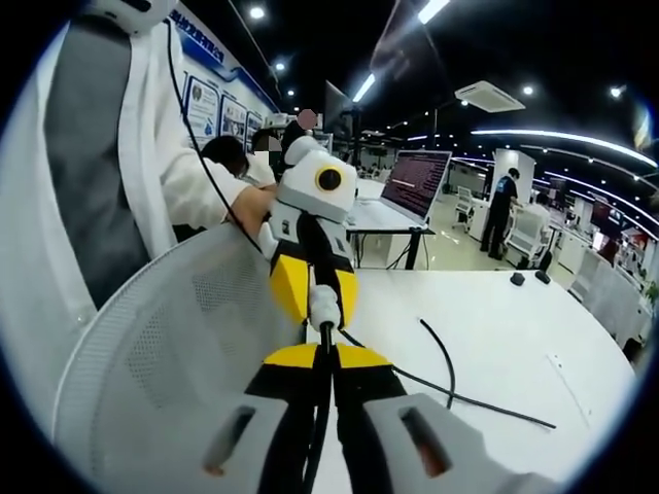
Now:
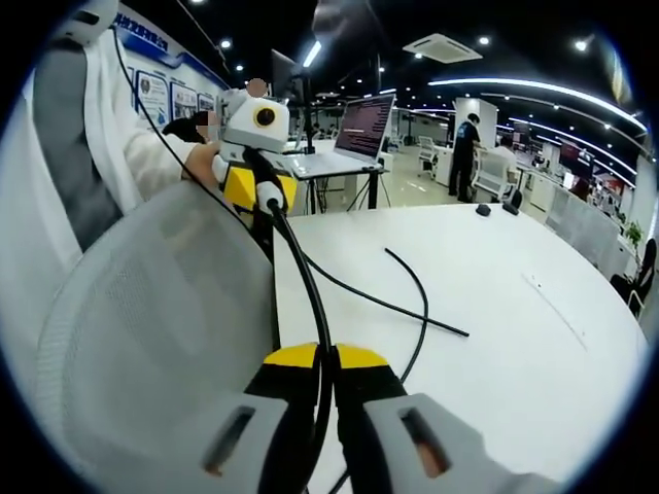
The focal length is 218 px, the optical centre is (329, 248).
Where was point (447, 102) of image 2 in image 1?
[487, 152]
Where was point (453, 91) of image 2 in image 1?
[494, 141]
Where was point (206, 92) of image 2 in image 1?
[256, 111]
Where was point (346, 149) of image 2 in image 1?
[393, 201]
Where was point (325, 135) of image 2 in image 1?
[366, 173]
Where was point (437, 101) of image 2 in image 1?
[477, 150]
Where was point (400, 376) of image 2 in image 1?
hidden
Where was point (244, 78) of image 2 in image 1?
[295, 105]
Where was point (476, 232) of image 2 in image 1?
[508, 304]
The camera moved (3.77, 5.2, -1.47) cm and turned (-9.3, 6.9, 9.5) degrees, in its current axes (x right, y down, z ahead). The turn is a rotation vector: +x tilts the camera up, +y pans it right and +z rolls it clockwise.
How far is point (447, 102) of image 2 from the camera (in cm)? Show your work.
In image 1: (487, 152)
Lens distortion: too large to triangulate
Depth ≈ 425.7 cm
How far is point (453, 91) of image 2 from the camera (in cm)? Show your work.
In image 1: (494, 141)
Lens distortion: too large to triangulate
Depth ≈ 391.0 cm
